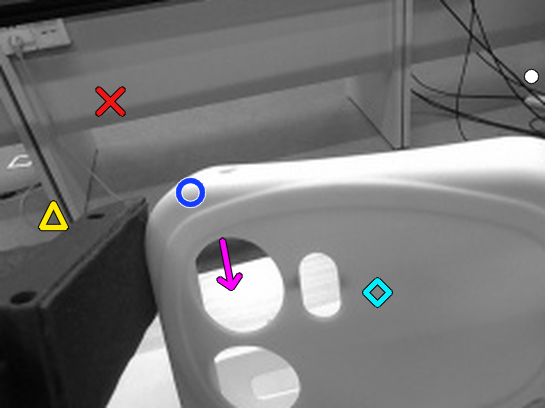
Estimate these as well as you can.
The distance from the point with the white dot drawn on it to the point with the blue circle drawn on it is 7.9 ft.
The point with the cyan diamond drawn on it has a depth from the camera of 0.3 ft.
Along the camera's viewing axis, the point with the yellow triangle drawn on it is 6.1 ft out.
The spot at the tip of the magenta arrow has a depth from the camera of 1.6 ft.
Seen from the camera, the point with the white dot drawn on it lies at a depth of 6.9 ft.
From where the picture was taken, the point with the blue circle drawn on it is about 0.3 ft away.
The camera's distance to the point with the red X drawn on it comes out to 5.2 ft.
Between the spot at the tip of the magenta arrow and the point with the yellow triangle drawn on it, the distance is 5.1 ft.
